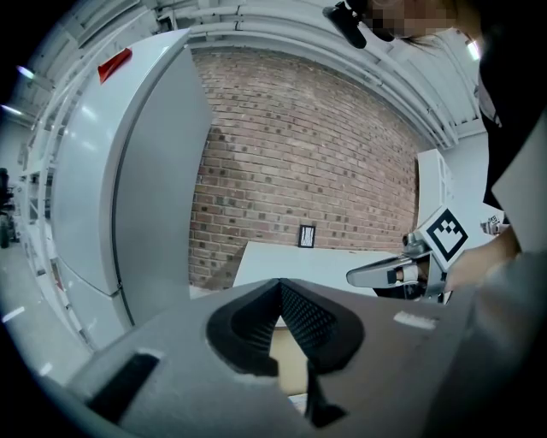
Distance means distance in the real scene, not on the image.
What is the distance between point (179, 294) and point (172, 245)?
0.31 metres

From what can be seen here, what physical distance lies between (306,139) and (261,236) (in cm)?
73.7

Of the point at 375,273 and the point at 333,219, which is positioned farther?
the point at 333,219

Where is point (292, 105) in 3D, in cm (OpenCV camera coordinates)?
(12.1, -83.3, 78.5)

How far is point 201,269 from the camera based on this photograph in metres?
0.76

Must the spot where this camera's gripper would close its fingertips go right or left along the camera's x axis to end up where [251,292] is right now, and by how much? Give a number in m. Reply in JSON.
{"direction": "left", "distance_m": 0.025}

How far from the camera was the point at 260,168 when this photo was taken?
2.571 ft

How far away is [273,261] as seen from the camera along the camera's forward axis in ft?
1.81

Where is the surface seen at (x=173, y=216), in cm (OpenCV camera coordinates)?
(-46.6, 0.2, 48.8)

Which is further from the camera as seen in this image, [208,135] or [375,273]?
[208,135]

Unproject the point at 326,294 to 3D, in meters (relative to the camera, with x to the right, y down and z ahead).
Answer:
(0.033, 0.051, 0.073)

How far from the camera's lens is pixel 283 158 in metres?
0.80

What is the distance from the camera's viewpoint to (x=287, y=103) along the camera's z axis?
778 millimetres

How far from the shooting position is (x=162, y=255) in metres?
0.43

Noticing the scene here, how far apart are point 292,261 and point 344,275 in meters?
0.23

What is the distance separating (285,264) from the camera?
534 millimetres

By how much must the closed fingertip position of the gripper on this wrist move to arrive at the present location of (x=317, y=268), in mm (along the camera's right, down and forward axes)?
(173, 176, 422)

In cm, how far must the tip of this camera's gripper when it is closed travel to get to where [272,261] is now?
46.2

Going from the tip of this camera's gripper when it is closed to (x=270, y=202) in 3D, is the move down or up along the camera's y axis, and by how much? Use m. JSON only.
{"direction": "up", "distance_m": 0.143}

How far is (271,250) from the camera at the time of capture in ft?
2.29

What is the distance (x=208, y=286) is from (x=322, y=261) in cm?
77.1

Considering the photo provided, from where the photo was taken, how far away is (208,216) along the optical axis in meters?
0.75

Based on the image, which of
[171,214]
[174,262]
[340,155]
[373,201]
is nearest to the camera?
[171,214]

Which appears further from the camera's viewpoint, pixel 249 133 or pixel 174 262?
pixel 249 133

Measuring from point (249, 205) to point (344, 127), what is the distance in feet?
3.24

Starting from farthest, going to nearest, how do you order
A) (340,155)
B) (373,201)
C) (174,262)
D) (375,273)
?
(373,201)
(340,155)
(174,262)
(375,273)

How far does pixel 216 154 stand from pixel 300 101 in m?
0.76
